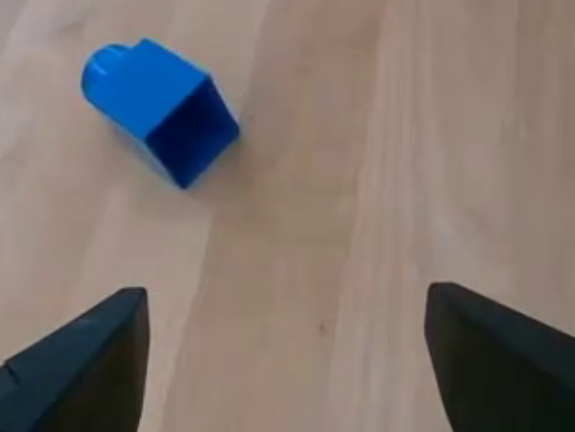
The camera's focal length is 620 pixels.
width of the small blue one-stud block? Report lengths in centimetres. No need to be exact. 3
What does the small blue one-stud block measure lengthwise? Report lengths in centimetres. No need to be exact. 6
